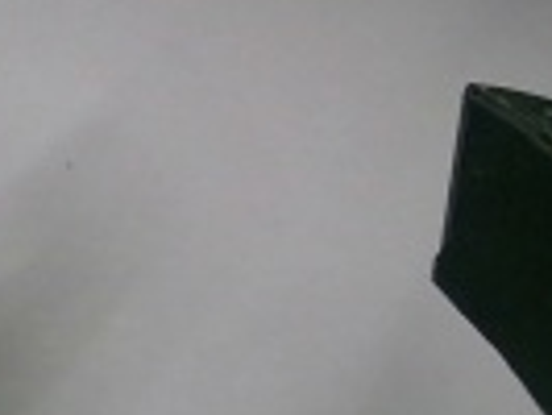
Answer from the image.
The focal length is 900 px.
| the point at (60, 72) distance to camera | 169 mm. |
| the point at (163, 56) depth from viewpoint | 181 mm. |
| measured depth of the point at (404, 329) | 174 mm. |
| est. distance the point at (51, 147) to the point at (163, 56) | 33 mm. |
